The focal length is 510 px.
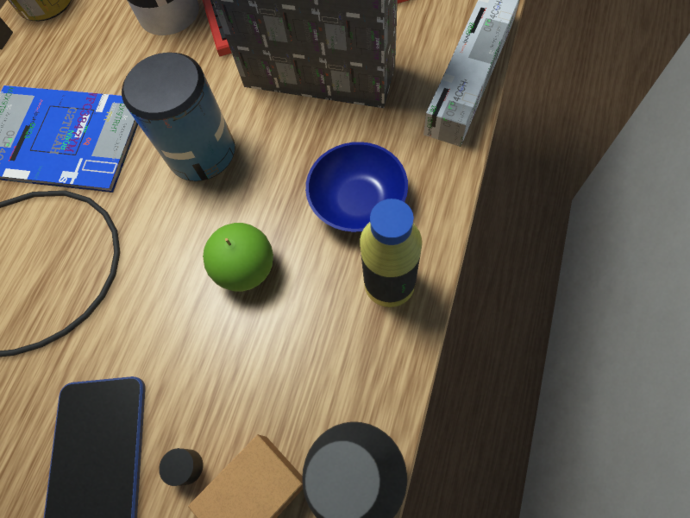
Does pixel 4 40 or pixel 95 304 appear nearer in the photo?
pixel 95 304

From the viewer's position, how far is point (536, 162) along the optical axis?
1.395 metres

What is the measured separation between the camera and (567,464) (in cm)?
87.4

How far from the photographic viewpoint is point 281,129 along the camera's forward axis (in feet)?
1.818

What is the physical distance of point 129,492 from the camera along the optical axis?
1.376ft

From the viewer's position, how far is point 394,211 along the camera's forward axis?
1.172 ft

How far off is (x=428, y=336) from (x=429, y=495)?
0.791 m

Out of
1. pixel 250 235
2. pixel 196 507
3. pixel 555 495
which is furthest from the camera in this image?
pixel 555 495

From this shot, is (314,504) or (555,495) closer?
(314,504)

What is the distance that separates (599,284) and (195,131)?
79.8 cm

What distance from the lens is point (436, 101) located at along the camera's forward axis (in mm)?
508

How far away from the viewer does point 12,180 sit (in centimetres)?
55.2

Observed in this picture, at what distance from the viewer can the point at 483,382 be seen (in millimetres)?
1188

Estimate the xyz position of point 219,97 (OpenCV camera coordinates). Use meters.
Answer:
(-0.141, -0.182, 0.577)

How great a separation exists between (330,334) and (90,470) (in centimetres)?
23.0

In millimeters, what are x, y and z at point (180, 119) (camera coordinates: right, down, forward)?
(-143, -121, 445)

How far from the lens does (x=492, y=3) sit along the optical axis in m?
0.551

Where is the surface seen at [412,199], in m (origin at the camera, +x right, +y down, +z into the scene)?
(0.067, -0.059, 0.511)

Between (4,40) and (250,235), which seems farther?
(4,40)

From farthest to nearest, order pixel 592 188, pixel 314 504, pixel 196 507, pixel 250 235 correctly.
pixel 592 188
pixel 250 235
pixel 196 507
pixel 314 504

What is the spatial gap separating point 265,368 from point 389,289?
0.440ft

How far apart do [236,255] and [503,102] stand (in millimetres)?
1255

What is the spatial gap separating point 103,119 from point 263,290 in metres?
0.275
